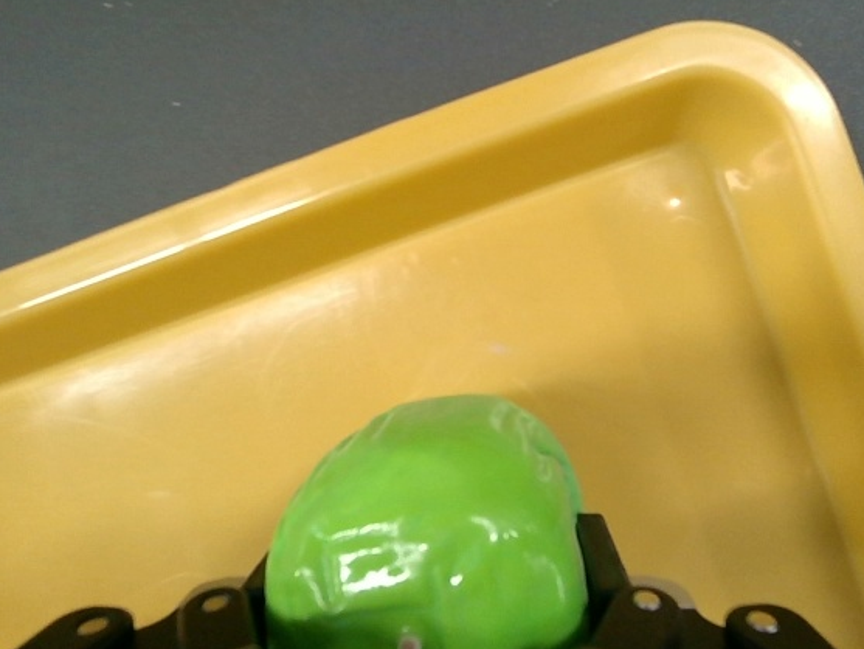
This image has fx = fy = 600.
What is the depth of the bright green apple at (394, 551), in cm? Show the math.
Physical size ≈ 5.9 cm
Edge pixels: (269, 551), (580, 551)
Size in the image = 580 − 269 = 311 px
Distance from the camera = focal length × physical size ÷ size in the image = 600 × 5.9 ÷ 311 = 11.4 cm
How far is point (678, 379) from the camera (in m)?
0.182
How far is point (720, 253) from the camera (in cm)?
18.1
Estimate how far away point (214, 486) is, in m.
0.187
